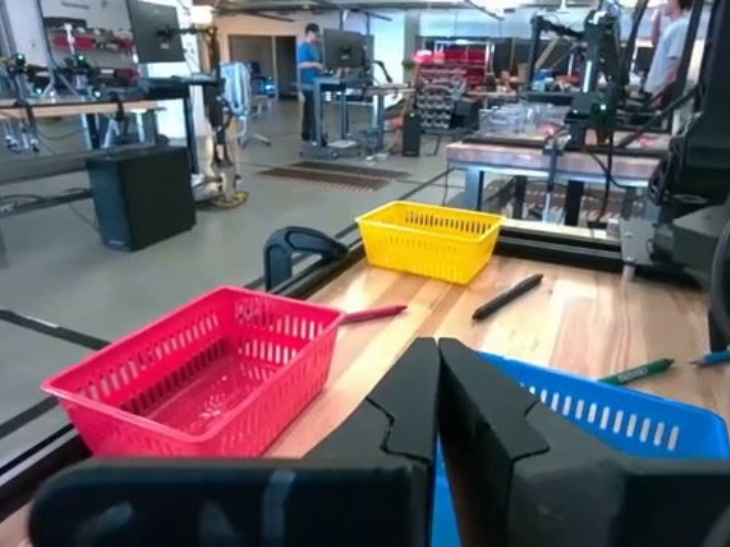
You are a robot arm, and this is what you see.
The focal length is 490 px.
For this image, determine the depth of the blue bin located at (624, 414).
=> 26.4 cm
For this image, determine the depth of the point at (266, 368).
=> 38.1 cm
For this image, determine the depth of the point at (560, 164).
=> 151.2 cm
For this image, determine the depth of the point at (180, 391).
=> 35.4 cm
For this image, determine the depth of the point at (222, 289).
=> 38.9 cm
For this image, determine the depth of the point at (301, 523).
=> 3.5 cm
